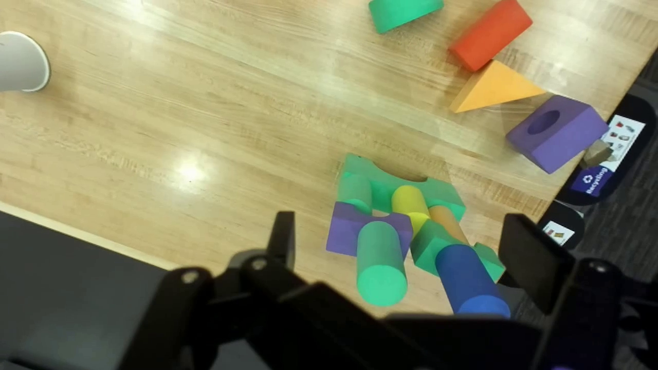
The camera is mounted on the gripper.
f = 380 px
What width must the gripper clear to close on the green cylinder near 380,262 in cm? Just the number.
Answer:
3.6
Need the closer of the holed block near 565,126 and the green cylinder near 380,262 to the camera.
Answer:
green cylinder
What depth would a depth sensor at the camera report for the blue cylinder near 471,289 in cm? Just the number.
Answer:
28.7
